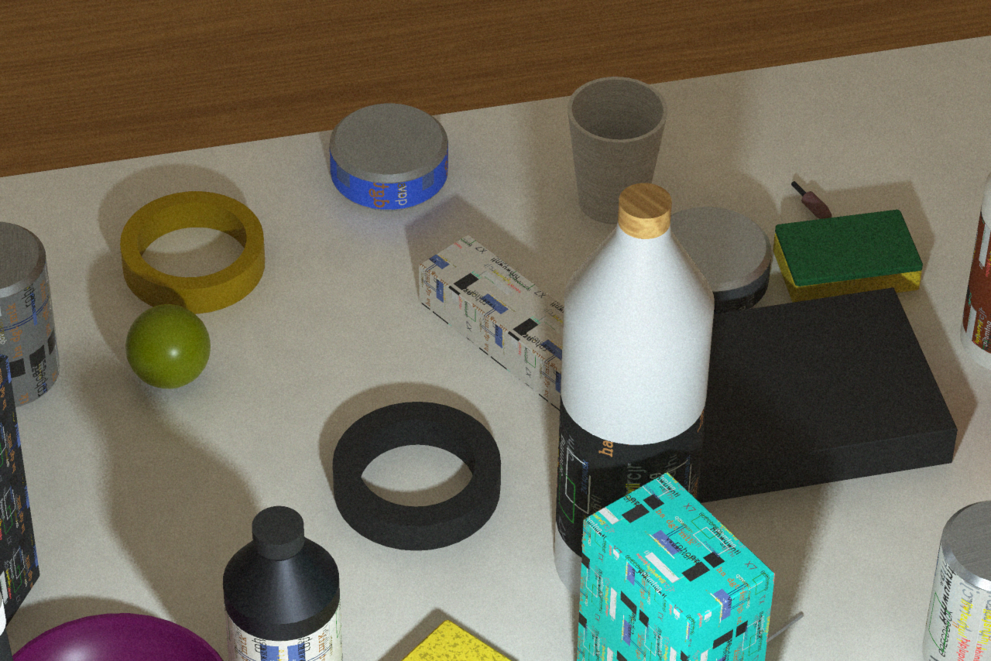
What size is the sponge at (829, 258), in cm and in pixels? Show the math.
Actual span ≈ 9.6 cm
Edge pixels: (778, 265), (916, 248)
Apparent span = √((916 − 778)² + (265 − 248)²) = 139 px
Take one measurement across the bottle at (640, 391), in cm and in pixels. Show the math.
Actual span ≈ 8.7 cm
Edge pixels: (560, 388), (706, 394)
Apparent span = √((706 − 560)² + (394 − 388)²) = 146 px
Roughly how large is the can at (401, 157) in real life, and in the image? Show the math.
Actual span ≈ 8.4 cm
Edge pixels: (330, 157), (447, 157)
Apparent span = 447 − 330 = 117 px
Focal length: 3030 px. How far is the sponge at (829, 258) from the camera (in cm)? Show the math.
Distance = focal length × actual span / apparent span = 3030 × 9.6 / 139 = 209.3 cm
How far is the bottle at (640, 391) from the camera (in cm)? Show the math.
Distance = focal length × actual span / apparent span = 3030 × 8.7 / 146 = 180.6 cm
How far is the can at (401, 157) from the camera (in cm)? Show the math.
Distance = focal length × actual span / apparent span = 3030 × 8.4 / 117 = 217.5 cm
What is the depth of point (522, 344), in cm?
202.5
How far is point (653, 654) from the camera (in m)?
1.75
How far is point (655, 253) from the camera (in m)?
1.73
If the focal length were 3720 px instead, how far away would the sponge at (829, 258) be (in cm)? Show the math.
Distance = focal length × actual span / apparent span = 3720 × 9.6 / 139 = 256.9 cm
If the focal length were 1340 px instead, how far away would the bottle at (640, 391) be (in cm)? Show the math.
Distance = focal length × actual span / apparent span = 1340 × 8.7 / 146 = 79.8 cm
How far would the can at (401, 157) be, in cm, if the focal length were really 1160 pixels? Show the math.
Distance = focal length × actual span / apparent span = 1160 × 8.4 / 117 = 83.3 cm
